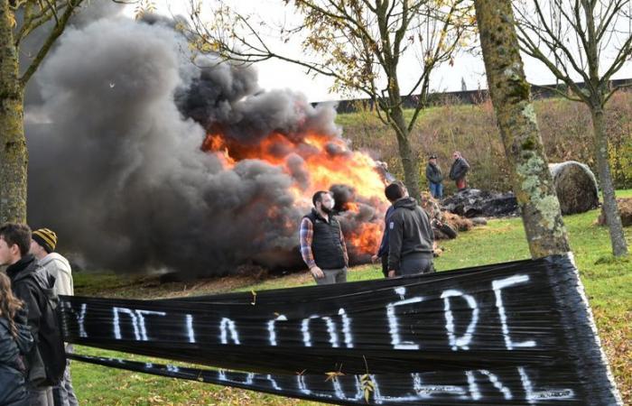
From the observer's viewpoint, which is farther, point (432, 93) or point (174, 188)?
point (174, 188)

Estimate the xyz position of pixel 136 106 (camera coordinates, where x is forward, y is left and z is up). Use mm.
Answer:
(17984, 4626, 2505)

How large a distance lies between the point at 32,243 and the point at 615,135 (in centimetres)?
2788

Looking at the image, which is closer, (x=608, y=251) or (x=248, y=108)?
(x=608, y=251)

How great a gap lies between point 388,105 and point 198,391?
603cm

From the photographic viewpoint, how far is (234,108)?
19156 millimetres

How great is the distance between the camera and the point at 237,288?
1573 centimetres

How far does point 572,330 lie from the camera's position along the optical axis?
171 inches

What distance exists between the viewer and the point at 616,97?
3338 centimetres

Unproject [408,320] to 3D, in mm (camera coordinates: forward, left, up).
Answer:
(4879, -648, -825)

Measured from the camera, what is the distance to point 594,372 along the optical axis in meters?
4.30

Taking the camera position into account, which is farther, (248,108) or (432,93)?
(248,108)

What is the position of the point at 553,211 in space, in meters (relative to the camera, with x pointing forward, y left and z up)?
(4.88, -1.67, -0.06)

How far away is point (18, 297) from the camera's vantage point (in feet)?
17.0

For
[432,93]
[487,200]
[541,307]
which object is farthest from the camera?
[487,200]

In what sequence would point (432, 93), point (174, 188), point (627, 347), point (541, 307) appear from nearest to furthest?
1. point (541, 307)
2. point (627, 347)
3. point (432, 93)
4. point (174, 188)

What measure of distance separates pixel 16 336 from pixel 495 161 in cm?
2726

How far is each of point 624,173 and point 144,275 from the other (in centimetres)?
1869

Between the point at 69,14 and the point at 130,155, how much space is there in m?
9.47

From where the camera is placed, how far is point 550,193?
193 inches

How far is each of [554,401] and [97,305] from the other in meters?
3.84

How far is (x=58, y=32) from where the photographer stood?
8.59 m

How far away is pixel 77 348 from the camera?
10.5m
